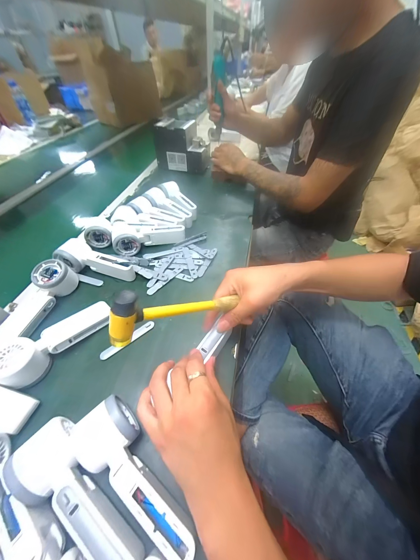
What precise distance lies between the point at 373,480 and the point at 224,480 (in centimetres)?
27.7

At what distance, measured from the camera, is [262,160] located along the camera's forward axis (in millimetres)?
1317

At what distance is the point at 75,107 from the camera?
5.287ft

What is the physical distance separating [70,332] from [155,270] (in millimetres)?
188

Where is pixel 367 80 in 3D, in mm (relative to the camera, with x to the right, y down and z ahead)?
(342, -432, 443)

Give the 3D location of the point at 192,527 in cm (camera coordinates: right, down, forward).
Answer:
(-1.7, 22.8, 18.9)

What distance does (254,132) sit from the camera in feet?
2.584

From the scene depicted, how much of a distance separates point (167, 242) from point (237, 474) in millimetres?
434

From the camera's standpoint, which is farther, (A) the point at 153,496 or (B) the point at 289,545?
(B) the point at 289,545

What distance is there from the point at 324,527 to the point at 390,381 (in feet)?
0.815

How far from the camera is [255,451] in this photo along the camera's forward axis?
39.2cm

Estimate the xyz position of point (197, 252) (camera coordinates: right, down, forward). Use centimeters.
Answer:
(-3.0, -6.6, 48.4)

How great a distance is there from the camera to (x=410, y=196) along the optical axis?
136.0 cm

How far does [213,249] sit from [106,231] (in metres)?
0.253

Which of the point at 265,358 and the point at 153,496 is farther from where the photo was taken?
the point at 265,358

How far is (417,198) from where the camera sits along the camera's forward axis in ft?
4.429

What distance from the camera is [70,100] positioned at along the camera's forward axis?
5.119ft

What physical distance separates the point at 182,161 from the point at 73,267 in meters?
0.566

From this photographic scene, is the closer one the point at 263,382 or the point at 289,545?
the point at 263,382

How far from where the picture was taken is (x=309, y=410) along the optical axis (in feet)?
1.645

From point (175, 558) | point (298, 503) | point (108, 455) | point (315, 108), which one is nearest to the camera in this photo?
point (175, 558)

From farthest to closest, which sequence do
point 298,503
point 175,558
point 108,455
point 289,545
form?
point 289,545
point 298,503
point 108,455
point 175,558

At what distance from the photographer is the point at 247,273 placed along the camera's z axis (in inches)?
11.68
